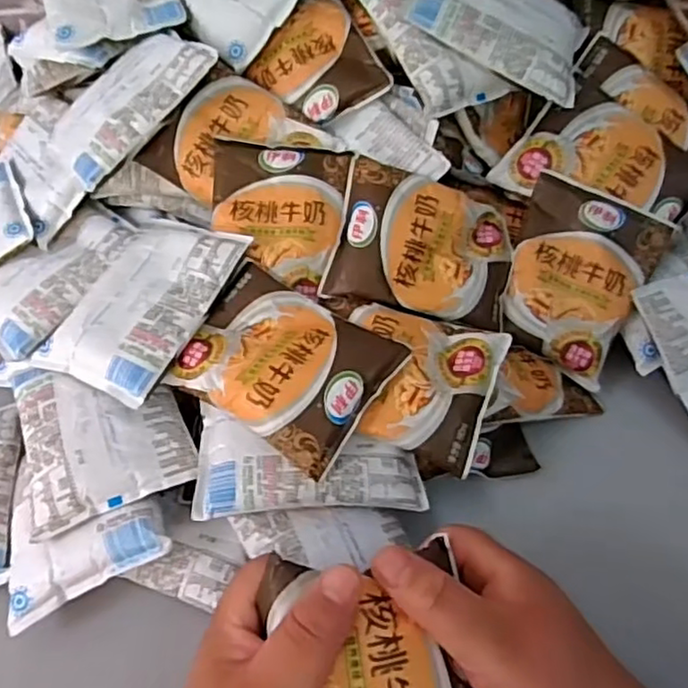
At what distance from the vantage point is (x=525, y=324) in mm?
442

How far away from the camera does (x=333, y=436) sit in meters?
0.367

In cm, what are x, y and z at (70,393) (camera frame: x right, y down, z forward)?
(-16.8, 3.0, 39.9)

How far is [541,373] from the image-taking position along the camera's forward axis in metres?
0.434

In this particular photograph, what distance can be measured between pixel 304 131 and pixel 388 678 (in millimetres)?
345

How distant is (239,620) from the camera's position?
284 mm

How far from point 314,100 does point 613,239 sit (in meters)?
0.226

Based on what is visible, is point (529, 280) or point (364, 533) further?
point (529, 280)

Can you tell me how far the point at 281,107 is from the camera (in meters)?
0.455

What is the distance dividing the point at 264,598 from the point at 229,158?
0.288 meters

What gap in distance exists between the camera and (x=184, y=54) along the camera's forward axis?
1.449ft

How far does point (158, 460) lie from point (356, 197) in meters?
0.209

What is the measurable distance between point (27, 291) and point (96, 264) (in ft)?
0.161

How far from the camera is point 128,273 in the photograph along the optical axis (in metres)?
0.427

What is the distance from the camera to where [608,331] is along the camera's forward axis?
1.438 ft

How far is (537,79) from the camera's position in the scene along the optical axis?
44.0 centimetres

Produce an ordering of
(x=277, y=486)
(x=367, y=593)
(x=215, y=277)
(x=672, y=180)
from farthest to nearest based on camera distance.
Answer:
(x=672, y=180) → (x=215, y=277) → (x=277, y=486) → (x=367, y=593)

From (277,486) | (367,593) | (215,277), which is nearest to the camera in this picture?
(367,593)

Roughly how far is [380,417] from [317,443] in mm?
42

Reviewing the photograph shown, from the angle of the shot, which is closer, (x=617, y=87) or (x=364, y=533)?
(x=364, y=533)

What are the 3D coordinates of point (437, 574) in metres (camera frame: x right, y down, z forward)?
(0.040, 0.099, 0.280)

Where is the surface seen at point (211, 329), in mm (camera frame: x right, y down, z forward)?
(-84, -9, 410)
